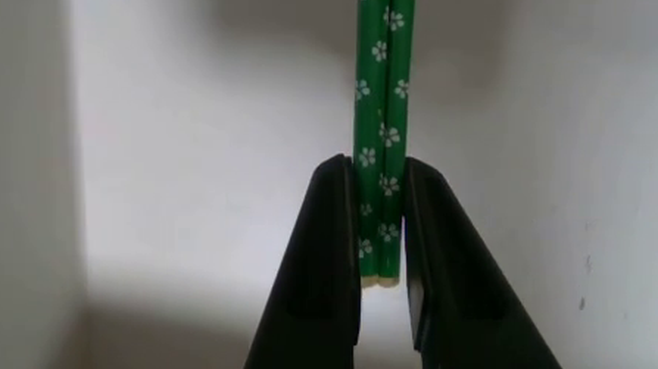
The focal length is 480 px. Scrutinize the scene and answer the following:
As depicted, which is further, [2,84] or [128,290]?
[128,290]

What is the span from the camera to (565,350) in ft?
0.637

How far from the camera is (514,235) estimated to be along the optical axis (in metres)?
0.183

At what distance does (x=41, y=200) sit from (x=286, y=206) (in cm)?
8.4

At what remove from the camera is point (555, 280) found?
186mm

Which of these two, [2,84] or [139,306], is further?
[139,306]

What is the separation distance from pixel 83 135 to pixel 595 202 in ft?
0.625

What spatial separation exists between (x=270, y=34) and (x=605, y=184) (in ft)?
0.436

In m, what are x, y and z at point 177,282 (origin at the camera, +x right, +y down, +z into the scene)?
(-0.063, 0.041, 0.201)

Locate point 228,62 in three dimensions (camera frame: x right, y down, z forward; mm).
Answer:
(-35, -43, 170)

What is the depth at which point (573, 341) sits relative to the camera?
0.193m

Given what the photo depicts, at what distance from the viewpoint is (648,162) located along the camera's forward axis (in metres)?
0.170

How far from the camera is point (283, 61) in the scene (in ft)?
0.550

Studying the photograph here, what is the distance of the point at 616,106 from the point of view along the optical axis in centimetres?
16.4

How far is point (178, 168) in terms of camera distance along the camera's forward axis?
0.184 metres

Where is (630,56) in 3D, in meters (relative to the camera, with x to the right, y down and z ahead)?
(0.100, -0.043, 0.156)

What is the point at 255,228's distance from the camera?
7.53 inches

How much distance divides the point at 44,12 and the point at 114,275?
10.5cm

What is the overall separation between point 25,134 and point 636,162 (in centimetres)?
20.6

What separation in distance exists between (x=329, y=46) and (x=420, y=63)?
0.103 ft
